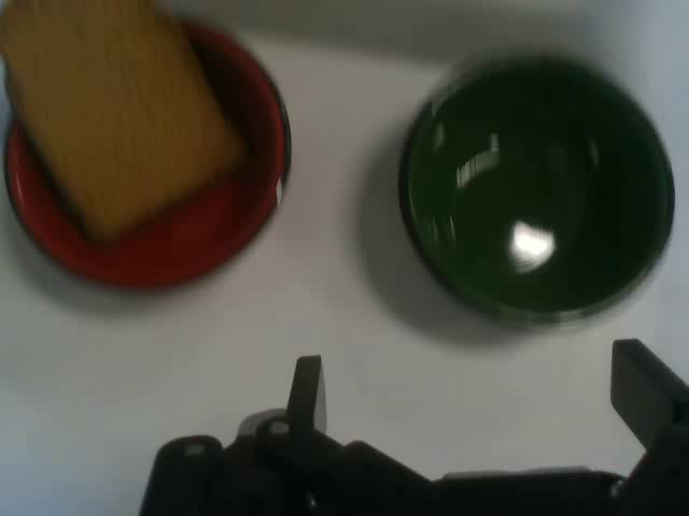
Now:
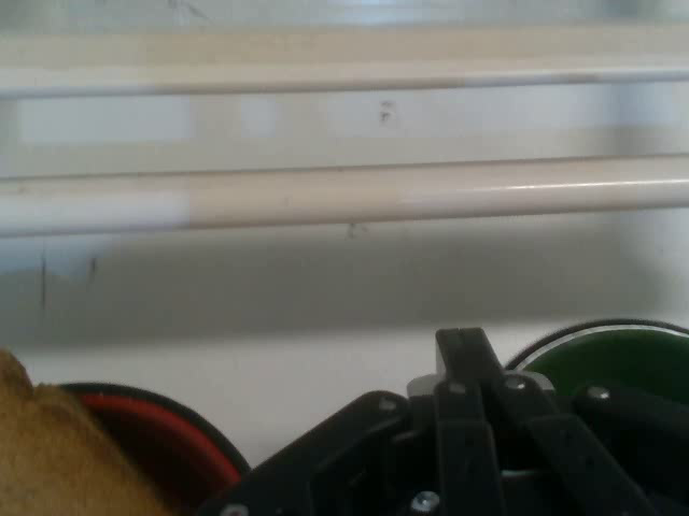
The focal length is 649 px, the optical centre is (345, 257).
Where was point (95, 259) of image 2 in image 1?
out of view
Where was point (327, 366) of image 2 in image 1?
[340, 85]
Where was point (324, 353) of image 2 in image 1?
[339, 76]
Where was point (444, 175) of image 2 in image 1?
out of view
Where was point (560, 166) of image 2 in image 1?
out of view
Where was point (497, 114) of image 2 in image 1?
out of view
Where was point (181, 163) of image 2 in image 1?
out of view
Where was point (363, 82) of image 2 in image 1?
out of view
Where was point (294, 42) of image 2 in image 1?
out of view
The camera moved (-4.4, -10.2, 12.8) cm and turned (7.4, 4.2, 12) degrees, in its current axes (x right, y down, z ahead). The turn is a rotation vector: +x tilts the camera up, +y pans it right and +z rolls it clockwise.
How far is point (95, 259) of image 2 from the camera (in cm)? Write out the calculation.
In image 1: out of view, so can't triangulate
Depth ≈ 32.4 cm
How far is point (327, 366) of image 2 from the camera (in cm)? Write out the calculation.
In image 1: (340, 85)
Lens distortion: small
Corrected for the turn = (340, 85) rotated by (-7.4, -4.2, -12) degrees = (267, 181)
Disparity in y = 181 - 366 = -185 px
Pixels from centre = 181 - 257 = -76 px
Depth = (focal length * move down - pixels from centre * move ahead) / disparity = (649 * (-10.2) - (-76) * 12.8) / (-185) = (-6619.8 - (-972.8)) / (-185) = -5647 / (-185) = 30.5 cm
